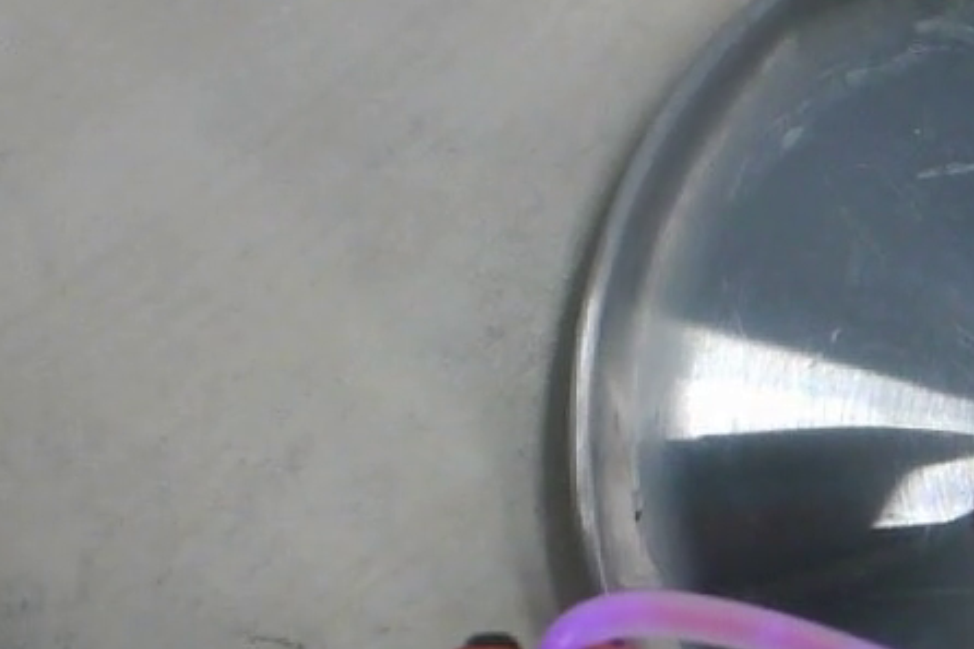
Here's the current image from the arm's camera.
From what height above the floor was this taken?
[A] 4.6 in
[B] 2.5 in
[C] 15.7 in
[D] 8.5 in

D

